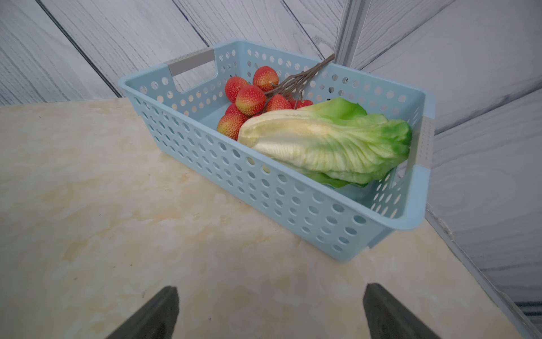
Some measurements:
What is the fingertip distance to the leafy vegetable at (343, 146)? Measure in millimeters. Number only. 126
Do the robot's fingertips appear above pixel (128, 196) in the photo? no
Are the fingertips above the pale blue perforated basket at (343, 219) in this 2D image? no
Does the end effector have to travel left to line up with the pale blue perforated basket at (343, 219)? no
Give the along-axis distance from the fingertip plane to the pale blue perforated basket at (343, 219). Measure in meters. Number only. 0.042
